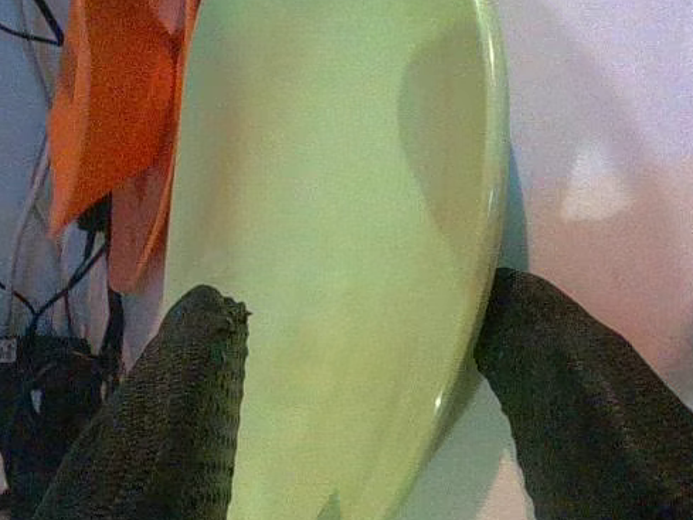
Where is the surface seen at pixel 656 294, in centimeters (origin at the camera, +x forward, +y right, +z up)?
(9.9, 5.3, -0.6)

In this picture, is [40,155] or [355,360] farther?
[40,155]

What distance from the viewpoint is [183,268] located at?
264 mm

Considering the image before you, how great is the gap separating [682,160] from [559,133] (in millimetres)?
25

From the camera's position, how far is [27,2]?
44.6cm

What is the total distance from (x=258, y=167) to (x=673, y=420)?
174 millimetres

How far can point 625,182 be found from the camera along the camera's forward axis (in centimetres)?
10.6

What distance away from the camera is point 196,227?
25.5 cm

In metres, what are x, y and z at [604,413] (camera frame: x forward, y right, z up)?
(0.067, 0.030, -0.018)

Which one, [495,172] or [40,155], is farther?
[40,155]

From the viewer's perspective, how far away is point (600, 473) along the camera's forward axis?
66 mm

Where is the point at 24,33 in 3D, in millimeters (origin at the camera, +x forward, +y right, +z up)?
(457, -265, 187)

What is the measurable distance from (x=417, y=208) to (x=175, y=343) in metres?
0.07

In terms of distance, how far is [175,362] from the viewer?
0.07 metres

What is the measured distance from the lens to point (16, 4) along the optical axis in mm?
446

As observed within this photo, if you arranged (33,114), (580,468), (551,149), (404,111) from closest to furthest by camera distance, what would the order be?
(580,468), (551,149), (404,111), (33,114)

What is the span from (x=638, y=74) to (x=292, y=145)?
0.377 ft

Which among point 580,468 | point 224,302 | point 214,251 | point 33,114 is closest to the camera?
point 580,468

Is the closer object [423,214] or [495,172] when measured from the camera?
[495,172]

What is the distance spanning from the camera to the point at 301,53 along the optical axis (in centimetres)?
18.8

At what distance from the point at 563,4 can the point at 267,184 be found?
12.0 cm

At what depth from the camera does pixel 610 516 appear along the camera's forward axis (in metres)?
0.07
